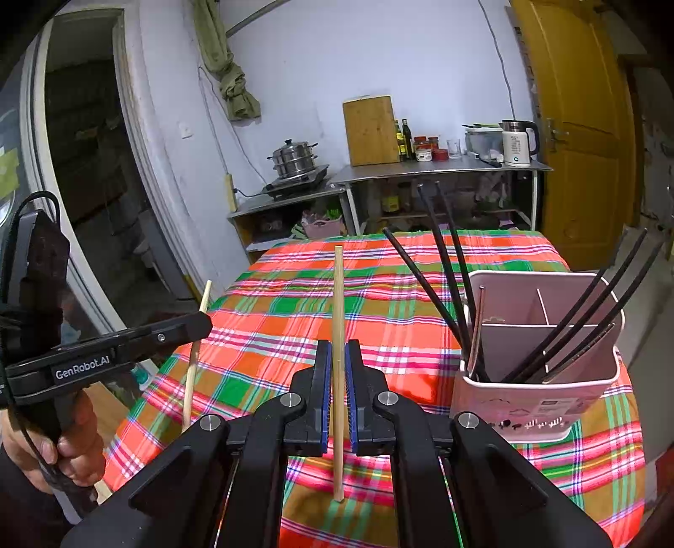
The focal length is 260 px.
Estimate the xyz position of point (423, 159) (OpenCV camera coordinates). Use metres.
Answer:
(0.504, -0.701, 1.291)

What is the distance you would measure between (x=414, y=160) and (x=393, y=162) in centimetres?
13.1

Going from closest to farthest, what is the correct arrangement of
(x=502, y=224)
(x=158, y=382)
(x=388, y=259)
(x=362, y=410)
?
(x=362, y=410)
(x=158, y=382)
(x=388, y=259)
(x=502, y=224)

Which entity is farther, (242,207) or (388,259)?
(242,207)

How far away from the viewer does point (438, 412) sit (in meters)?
0.24

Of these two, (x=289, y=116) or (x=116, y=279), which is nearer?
(x=289, y=116)

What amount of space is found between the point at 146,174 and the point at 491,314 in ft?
4.99

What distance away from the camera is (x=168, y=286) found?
77.26 inches

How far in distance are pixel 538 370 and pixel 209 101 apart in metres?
1.76

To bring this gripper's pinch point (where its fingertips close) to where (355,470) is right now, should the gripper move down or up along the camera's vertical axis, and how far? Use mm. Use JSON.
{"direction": "down", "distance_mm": 148}

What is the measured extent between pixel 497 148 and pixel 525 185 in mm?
284

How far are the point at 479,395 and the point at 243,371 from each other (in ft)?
1.03

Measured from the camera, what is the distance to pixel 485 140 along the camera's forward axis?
1.09m

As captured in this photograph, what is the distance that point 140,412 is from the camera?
0.30 metres

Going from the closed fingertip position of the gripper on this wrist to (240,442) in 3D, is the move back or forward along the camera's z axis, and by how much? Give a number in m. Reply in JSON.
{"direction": "back", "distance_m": 0.069}

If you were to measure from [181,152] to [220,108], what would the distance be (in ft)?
1.45

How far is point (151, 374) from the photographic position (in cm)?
90.6

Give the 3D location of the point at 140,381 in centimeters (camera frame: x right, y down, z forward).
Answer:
(-84.1, 42.7, 83.2)

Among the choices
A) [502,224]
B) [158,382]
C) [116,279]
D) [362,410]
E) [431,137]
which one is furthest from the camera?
[116,279]

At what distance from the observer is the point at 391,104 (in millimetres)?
1235

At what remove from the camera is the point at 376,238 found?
2.067 feet

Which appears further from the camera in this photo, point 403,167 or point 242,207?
point 242,207

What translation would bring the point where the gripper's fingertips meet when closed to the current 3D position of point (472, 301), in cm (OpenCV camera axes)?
(9.7, -2.3, 3.9)

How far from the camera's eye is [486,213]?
1.24m

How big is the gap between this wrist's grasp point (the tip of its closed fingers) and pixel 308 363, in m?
0.23

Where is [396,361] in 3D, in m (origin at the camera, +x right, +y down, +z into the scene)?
(0.077, 0.099, 0.311)

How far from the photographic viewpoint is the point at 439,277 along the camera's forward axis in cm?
41.0
